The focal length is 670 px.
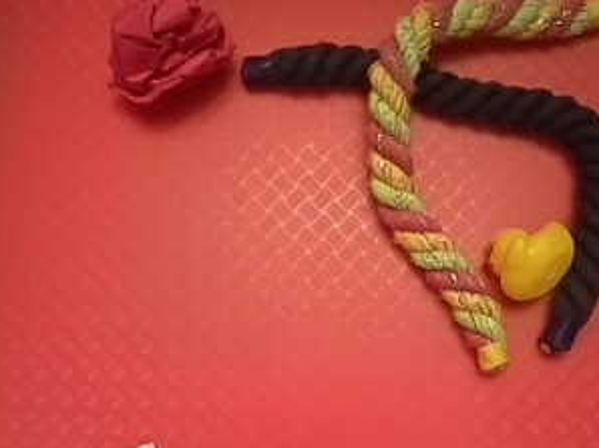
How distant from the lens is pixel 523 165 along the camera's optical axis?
295mm

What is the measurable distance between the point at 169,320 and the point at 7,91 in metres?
0.129

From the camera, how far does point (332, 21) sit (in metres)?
0.312

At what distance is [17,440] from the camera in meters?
0.272

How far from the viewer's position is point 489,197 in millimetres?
292

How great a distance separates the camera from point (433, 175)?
0.295 meters

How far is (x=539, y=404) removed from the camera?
272 millimetres

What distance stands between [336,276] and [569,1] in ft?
0.541

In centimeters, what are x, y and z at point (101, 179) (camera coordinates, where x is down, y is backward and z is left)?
(-2.0, -29.8, 8.7)

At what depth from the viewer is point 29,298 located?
28.6cm

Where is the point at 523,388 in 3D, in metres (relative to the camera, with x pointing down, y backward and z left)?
(0.069, -0.274, -0.095)

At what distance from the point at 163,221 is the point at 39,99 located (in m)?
0.081

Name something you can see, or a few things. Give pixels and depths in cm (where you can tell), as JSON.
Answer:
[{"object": "red tray", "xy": [290, 420], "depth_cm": 27.2}, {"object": "multicoloured rope", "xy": [398, 195]}, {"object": "red ruffled ball", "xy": [165, 39]}, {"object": "small yellow duck", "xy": [531, 260], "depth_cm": 27.0}]

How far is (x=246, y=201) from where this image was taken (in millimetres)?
295

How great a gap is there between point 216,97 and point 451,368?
158 millimetres
